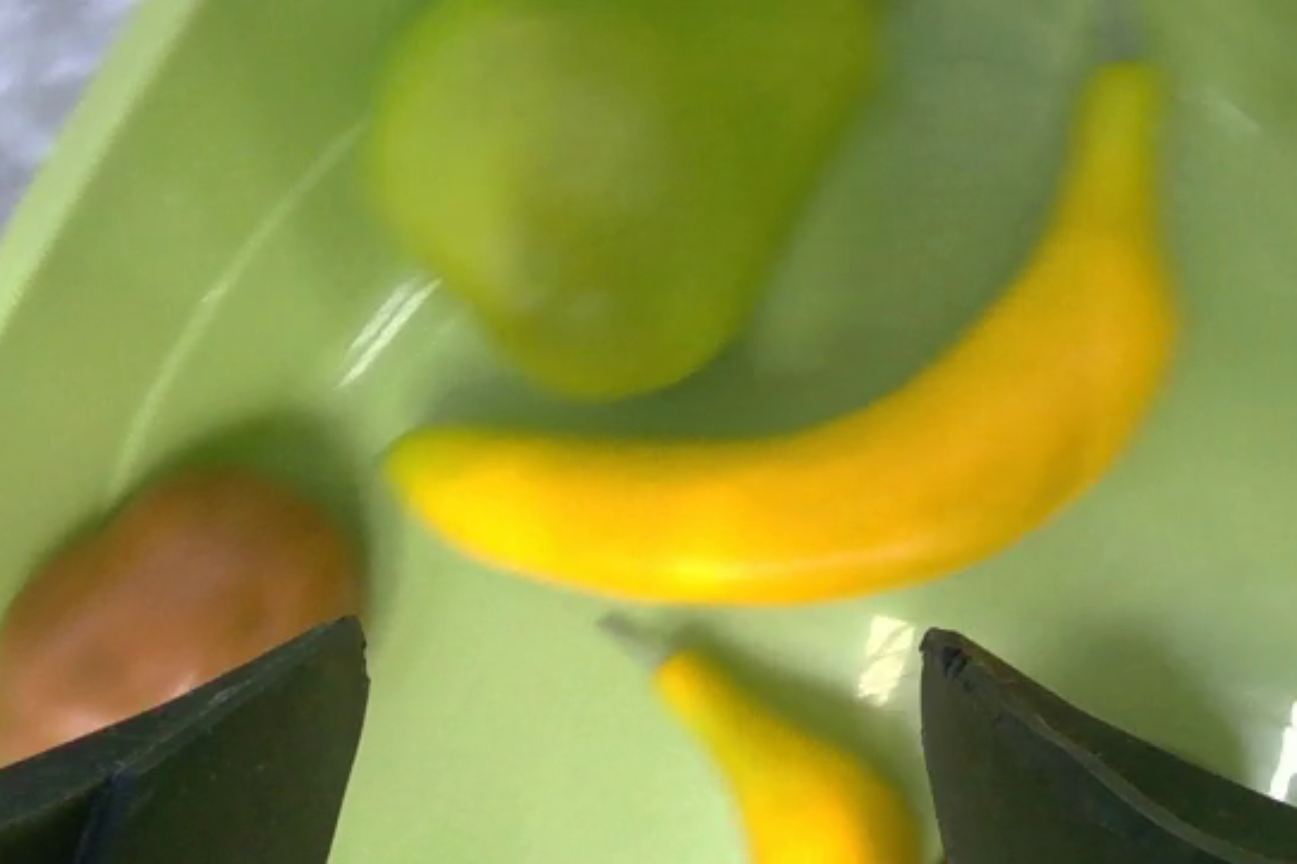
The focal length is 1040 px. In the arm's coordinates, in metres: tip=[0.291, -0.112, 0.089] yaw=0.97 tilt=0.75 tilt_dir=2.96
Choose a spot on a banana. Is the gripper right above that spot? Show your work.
Banana: at (850, 508)
Where the gripper would land: (725, 581)
Offset right in the image ≈ 0.022 m
Offset up in the image ≈ 0.014 m
Image right, in the arm's axes = (cos(yaw), sin(yaw)) = (cos(0.97), sin(0.97)) = (0.565, 0.825)
Image up, in the arm's axes = (-sin(yaw), cos(yaw)) = (-0.825, 0.565)
Move = offset right × image right + offset up × image up = 0.022 × (0.565, 0.825) + 0.014 × (-0.825, 0.565) = (0.001, 0.026) m
New position = tip + move = (0.291, -0.112) + (0.001, 0.026) = (0.292, -0.086) m
Length of the move = √(0.001² + 0.026²) = 0.026 m
Lined up (within 0.02 m)? 0.026 ≥ 0.02, so no
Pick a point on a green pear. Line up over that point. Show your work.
Green pear: at (618, 96)
Where the gripper would land: (725, 581)
Offset right in the image ≈ -0.008 m
Offset up in the image ≈ 0.078 m
Image right, in the arm's axes = (cos(yaw), sin(yaw)) = (cos(0.97), sin(0.97)) = (0.565, 0.825)
Image up, in the arm's axes = (-sin(yaw), cos(yaw)) = (-0.825, 0.565)
Move = offset right × image right + offset up × image up = -0.008 × (0.565, 0.825) + 0.078 × (-0.825, 0.565) = (-0.069, 0.037) m
New position = tip + move = (0.291, -0.112) + (-0.069, 0.037) = (0.222, -0.075) m
Length of the move = √((-0.069)² + 0.037²) = 0.078 m
Lined up to begin with (within 0.02 m)? 0.078 ≥ 0.02, so no
